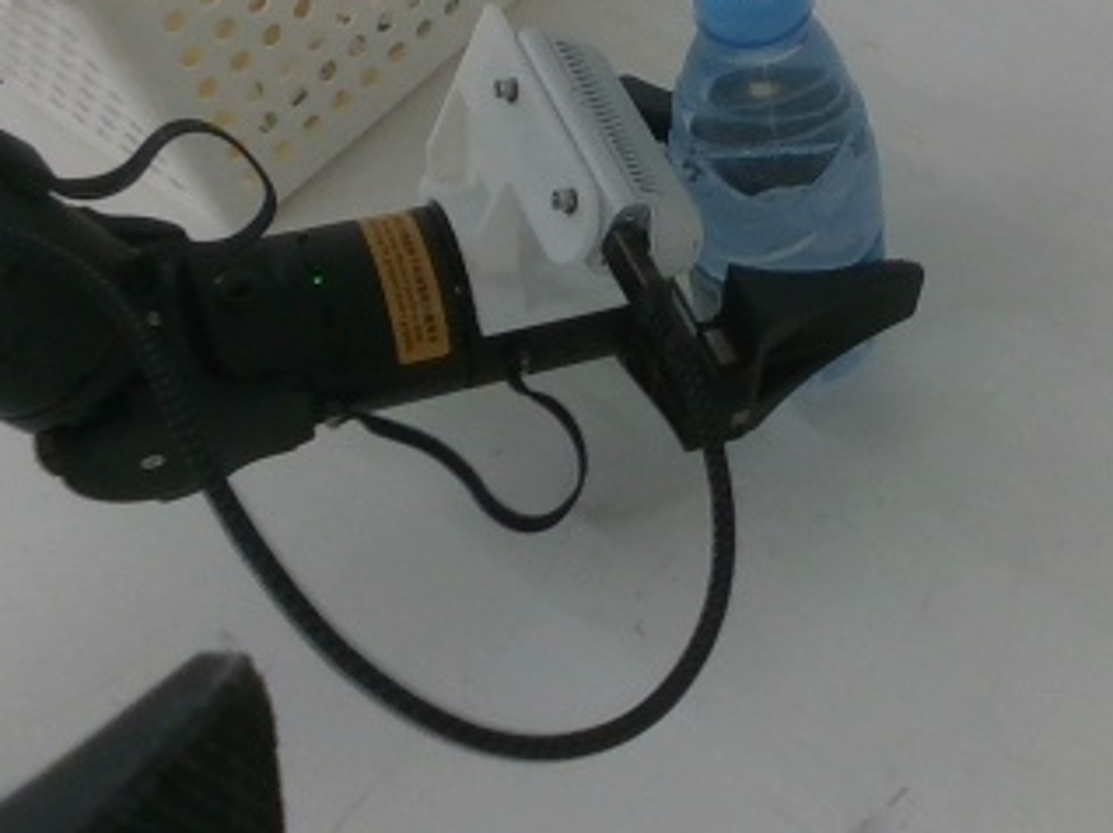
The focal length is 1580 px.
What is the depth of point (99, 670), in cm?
50.3
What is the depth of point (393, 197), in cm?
61.0
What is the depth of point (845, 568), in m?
0.49
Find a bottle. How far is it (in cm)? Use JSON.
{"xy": [778, 162], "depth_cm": 44.3}
